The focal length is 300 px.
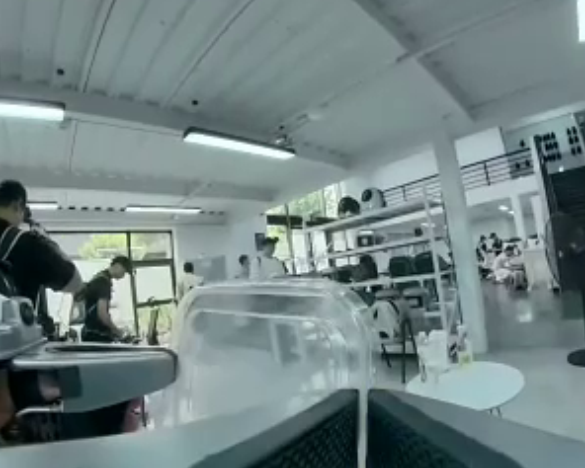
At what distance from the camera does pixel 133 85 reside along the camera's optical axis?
2.391 meters

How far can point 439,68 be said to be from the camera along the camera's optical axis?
2306 mm

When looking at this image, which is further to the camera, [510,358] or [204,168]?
[204,168]

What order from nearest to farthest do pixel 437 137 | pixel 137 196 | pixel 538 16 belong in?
1. pixel 538 16
2. pixel 437 137
3. pixel 137 196

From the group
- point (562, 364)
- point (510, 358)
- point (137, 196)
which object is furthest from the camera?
point (137, 196)

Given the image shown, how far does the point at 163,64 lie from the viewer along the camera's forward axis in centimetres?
219.1

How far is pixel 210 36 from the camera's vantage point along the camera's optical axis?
6.439ft

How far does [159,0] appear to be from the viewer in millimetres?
1585

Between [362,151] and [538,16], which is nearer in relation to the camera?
[538,16]

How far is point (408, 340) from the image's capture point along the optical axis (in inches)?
113.66

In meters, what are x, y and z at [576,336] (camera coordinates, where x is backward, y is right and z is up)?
(-2.024, 2.744, -1.031)

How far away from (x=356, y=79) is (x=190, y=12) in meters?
1.508

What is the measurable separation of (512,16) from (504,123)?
142.9 cm

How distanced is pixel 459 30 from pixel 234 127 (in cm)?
241.2

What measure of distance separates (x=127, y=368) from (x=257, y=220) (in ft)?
18.221

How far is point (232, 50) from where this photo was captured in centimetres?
212.5

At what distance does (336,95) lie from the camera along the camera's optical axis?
8.964 ft

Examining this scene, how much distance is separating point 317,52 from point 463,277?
8.983 ft

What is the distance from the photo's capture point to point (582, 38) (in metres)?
1.153

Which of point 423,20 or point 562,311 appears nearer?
point 423,20

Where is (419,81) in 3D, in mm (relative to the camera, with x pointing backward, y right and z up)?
(-2539, 1169, 1495)

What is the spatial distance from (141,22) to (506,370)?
286.5 centimetres

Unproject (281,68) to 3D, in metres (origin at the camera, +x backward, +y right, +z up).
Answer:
(-2.377, -0.132, 1.384)
